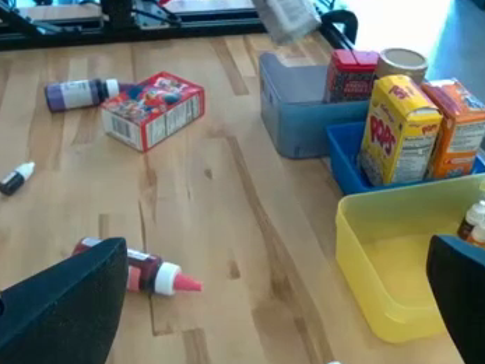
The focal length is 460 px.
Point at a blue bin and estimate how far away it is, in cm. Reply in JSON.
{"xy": [297, 114], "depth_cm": 51.1}
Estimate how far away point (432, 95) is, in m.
0.455
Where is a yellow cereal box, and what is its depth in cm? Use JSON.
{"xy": [403, 115], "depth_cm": 42.9}
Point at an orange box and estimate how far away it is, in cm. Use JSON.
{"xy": [464, 111], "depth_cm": 43.0}
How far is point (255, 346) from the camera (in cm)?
37.8
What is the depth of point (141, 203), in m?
0.498
